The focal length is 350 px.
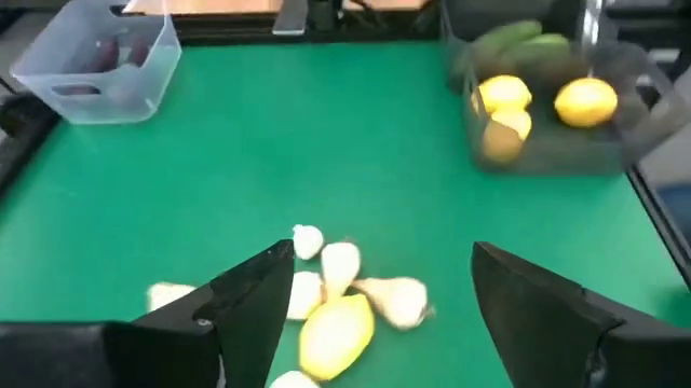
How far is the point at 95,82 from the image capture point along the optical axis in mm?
410

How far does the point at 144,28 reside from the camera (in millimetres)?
542

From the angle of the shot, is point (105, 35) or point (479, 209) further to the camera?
point (105, 35)

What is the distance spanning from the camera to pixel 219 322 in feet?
0.199

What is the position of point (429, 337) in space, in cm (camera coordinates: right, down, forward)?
(7.0, 12.2, 30.2)

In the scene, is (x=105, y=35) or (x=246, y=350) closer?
(x=246, y=350)

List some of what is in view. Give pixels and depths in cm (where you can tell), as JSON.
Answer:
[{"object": "lemon", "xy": [337, 332], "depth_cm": 27.7}, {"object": "dark-tinted bin", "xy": [561, 151], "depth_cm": 36.8}, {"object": "green desk", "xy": [324, 140], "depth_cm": 43.8}, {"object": "clear tub", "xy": [103, 65]}]

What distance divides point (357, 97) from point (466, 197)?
20.6 cm

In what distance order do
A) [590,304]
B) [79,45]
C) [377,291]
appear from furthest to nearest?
1. [79,45]
2. [377,291]
3. [590,304]

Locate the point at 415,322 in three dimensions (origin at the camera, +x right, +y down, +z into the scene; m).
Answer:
(0.057, 0.108, 0.300)

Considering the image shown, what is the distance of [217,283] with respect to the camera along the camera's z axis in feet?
0.250

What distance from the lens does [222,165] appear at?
42.0 centimetres

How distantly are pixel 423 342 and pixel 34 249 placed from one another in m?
0.406

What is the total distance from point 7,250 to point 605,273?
605mm

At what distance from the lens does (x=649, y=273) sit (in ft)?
1.082

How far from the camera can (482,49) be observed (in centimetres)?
44.0

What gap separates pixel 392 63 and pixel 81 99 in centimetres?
41.5

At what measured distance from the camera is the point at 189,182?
0.406 meters
